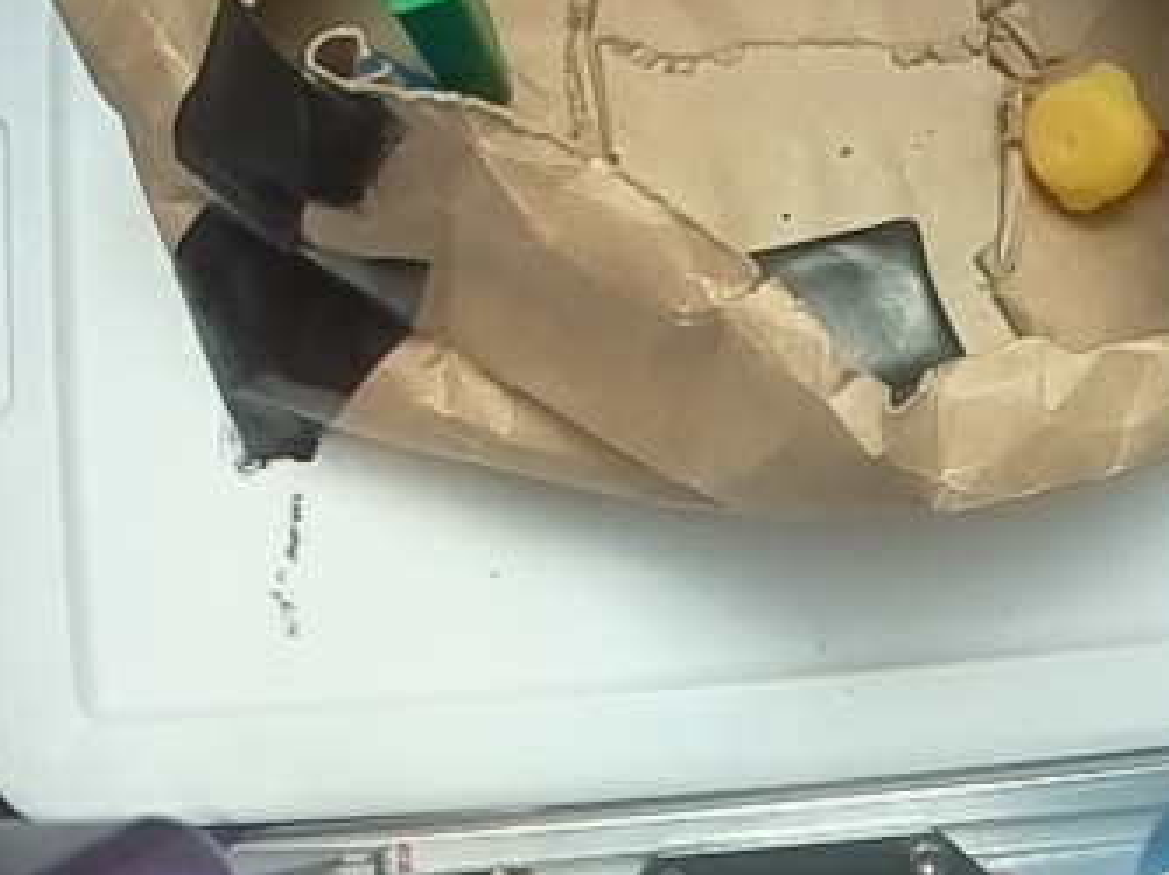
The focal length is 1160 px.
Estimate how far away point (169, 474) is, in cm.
29.7
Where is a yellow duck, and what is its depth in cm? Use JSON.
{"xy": [1090, 134], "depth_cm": 28.0}
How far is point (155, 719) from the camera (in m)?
0.29
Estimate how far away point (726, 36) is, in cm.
30.7
